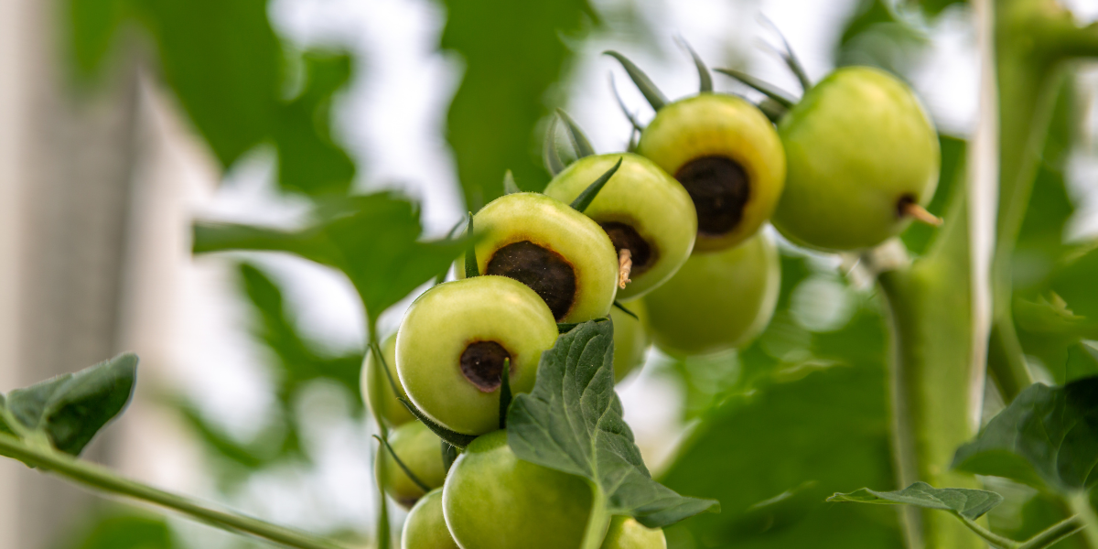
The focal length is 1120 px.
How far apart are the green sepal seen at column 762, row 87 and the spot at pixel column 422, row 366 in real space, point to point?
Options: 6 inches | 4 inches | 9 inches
6 inches

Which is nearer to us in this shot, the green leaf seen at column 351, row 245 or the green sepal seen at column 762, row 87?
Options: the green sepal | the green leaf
the green leaf

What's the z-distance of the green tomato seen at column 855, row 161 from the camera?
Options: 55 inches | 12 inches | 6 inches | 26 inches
12 inches

